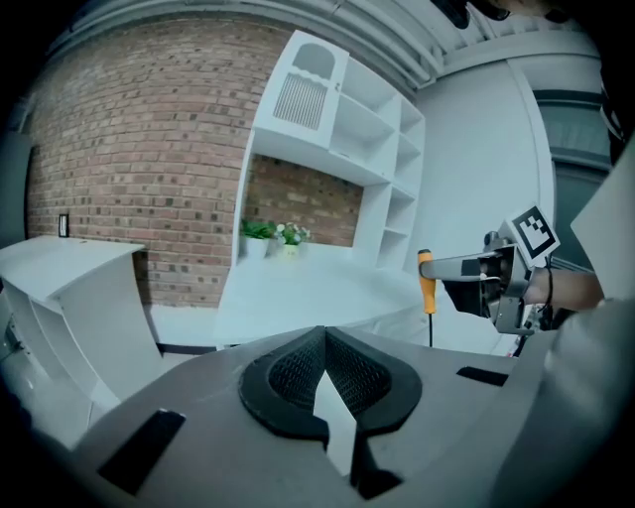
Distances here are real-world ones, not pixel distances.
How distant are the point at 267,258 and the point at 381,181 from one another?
2.417ft

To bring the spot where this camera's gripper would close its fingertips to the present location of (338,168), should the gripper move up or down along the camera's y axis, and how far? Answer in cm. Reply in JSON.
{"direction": "up", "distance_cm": 49.2}

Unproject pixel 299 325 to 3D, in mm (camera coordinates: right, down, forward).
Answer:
(-44, 148, 285)

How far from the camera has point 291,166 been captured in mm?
780

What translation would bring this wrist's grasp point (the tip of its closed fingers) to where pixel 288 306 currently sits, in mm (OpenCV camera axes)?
(-87, 76, 238)

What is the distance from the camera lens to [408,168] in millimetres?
893

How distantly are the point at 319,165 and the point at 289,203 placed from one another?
0.905 ft

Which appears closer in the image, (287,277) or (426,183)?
(287,277)

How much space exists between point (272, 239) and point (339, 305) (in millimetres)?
491

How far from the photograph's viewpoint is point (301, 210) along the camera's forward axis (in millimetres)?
878

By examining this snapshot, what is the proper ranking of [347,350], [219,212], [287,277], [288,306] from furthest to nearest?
[219,212], [287,277], [288,306], [347,350]

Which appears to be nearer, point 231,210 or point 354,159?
point 231,210

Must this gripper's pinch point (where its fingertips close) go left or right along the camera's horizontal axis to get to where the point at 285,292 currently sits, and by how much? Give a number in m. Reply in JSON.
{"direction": "left", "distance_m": 0.109}

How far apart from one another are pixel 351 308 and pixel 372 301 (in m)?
0.101

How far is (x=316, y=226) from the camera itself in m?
0.946

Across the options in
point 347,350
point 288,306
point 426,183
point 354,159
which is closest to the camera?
point 347,350

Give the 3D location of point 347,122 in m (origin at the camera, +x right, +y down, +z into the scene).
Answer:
(0.153, -0.745, 0.690)

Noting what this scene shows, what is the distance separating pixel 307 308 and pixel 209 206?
2.385 feet

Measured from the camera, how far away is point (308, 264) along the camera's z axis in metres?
0.717

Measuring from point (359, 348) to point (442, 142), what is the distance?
5.244 ft

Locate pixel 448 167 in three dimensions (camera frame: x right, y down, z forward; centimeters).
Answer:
(98.7, -66.3, 85.2)

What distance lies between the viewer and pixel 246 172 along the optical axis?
0.454m

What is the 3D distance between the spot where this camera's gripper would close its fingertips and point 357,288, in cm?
44.7

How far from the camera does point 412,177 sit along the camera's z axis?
87.4cm

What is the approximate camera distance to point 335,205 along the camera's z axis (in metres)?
0.967

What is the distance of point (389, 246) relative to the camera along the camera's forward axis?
3.413 feet
